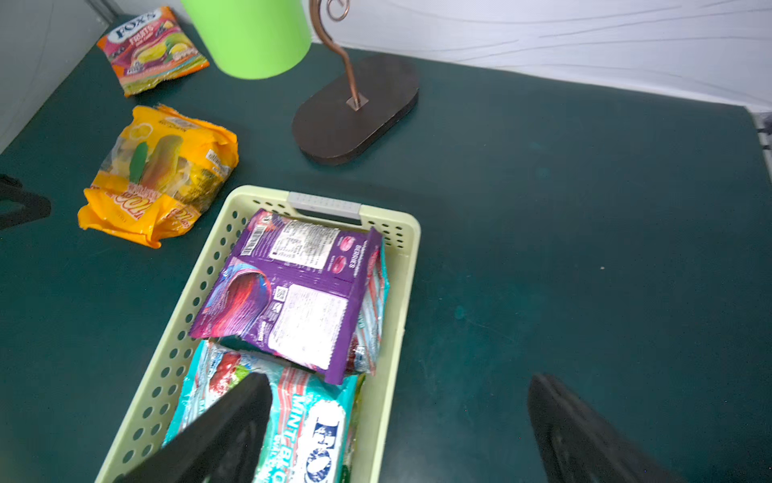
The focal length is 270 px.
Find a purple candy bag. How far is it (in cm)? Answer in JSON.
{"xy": [285, 297], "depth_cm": 26.4}
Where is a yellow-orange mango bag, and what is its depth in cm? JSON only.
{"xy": [167, 166], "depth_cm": 34.3}
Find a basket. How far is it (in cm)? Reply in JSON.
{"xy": [143, 428], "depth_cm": 23.1}
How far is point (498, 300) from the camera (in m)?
0.325
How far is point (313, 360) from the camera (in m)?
0.241
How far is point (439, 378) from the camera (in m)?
0.297
